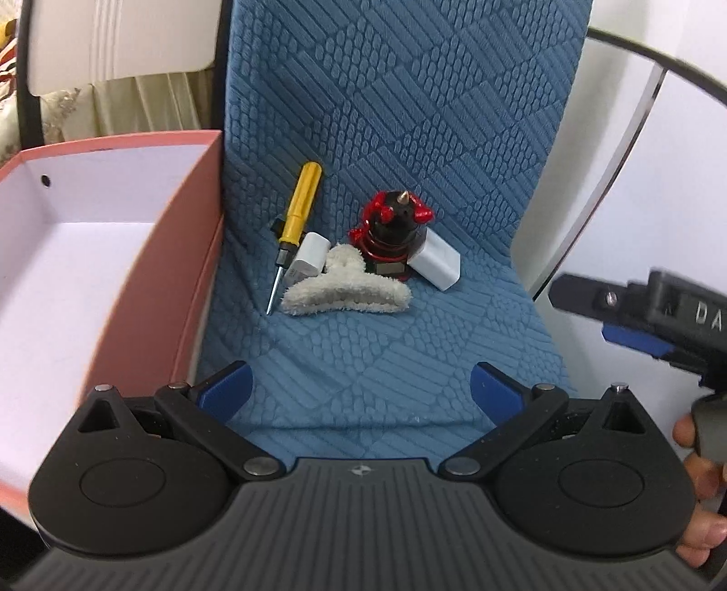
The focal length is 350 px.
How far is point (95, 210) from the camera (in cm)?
31.5
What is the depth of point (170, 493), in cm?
4.7
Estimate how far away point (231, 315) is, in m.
0.300
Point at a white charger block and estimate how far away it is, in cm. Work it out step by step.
Position in the image: (436, 265)
Opposite edges: (419, 246), (459, 279)
Span in the image = sqrt((459 - 419)^2 + (279 - 246)^2) = 52 px
Real span: about 5.6 cm
Depth = focal length * real span / span in the image = 350 * 5.6 / 52 = 37.7 cm
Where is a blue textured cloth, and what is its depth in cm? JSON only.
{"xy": [408, 345], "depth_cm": 32.0}
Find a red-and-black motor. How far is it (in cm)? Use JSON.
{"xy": [392, 233], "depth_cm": 33.6}
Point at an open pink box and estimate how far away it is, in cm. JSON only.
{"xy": [200, 255], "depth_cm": 27.7}
